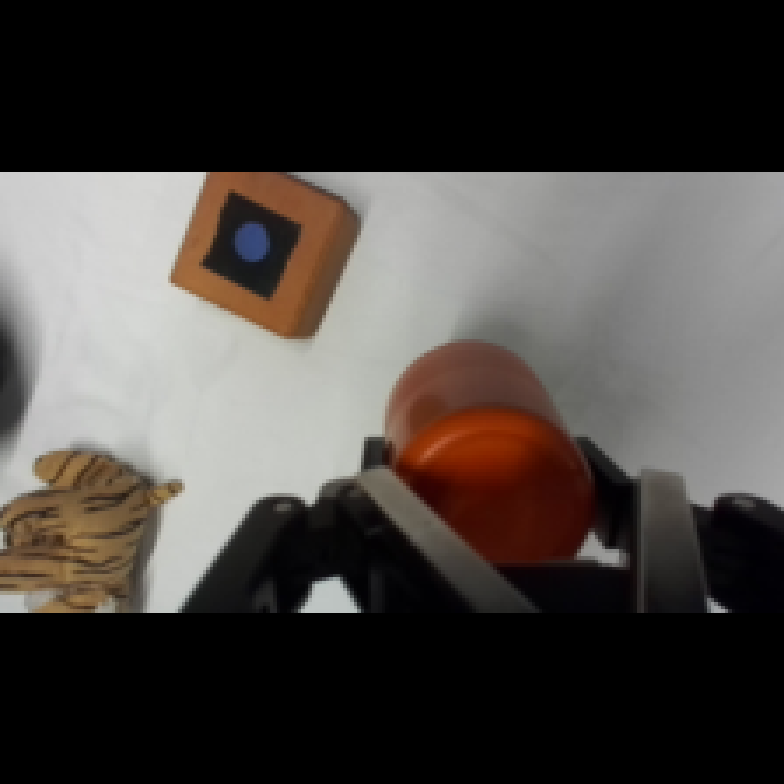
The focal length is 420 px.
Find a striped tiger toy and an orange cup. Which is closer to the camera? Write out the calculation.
Striped tiger toy: at (71, 526), depth ≈ 26.5 cm
Orange cup: at (481, 446), depth ≈ 12.0 cm
Compare the depths: 12.0 < 26.5
Answer: orange cup
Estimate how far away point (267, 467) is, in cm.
30.6
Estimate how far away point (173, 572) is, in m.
0.33
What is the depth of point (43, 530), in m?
0.26
